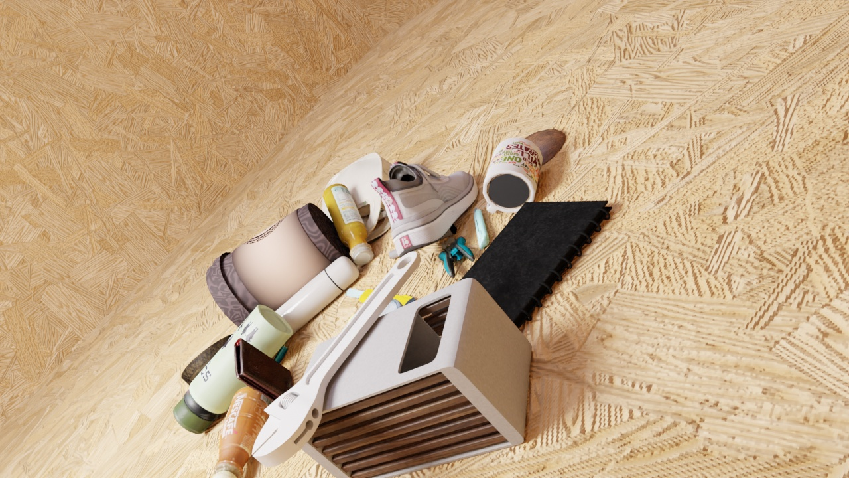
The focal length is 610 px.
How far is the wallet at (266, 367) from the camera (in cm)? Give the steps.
Edge pixels: (235, 344), (293, 384)
True size parallel to the image plane ≈ 10.6 cm
Size in pixels = √((293 - 235)² + (384 - 344)²) = 70 px
Depth = focal length · true size / size in pixels = 610 · 10.6 / 70 = 92.4 cm
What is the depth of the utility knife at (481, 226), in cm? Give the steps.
Edge pixels: (475, 208), (484, 248)
True size parallel to the image plane ≈ 6.3 cm
Size in pixels = √((484 - 475)² + (248 - 208)²) = 41 px
Depth = focal length · true size / size in pixels = 610 · 6.3 / 41 = 93.7 cm
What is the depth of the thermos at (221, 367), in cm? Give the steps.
Edge pixels: (280, 315), (182, 427)
True size parallel to the image plane ≈ 24.9 cm
Size in pixels = √((280 - 182)² + (427 - 315)²) = 149 px
Depth = focal length · true size / size in pixels = 610 · 24.9 / 149 = 101.9 cm
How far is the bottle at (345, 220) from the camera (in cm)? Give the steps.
Edge pixels: (331, 185), (367, 264)
True size parallel to the image plane ≈ 16.5 cm
Size in pixels = √((367 - 331)² + (264 - 185)²) = 87 px
Depth = focal length · true size / size in pixels = 610 · 16.5 / 87 = 115.7 cm
